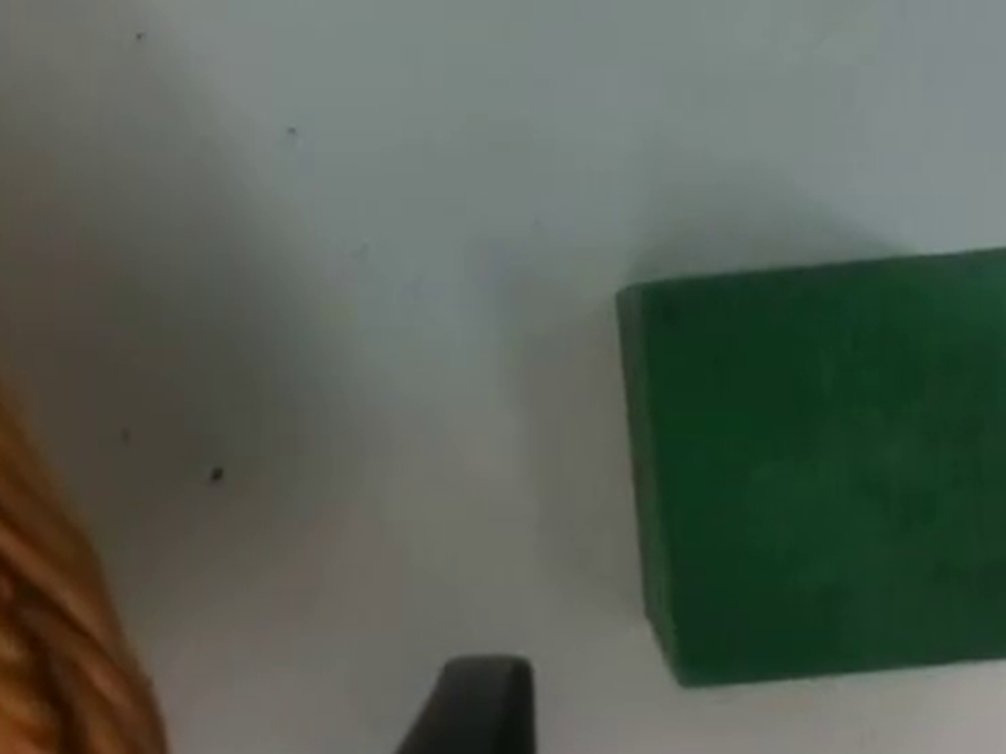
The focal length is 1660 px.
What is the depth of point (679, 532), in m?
0.20
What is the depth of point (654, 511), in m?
0.20
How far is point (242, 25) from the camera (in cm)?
24.5
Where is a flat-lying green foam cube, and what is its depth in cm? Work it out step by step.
Pixel: (850, 443)
Endpoints: (834, 267), (871, 669)
Size in the image = sqrt((871 - 834)^2 + (669 - 267)^2) = 404 px
Actual size: about 4.7 cm
Distance from the camera = focal length * actual size / size in the image = 1660 * 4.7 / 404 = 19.3 cm
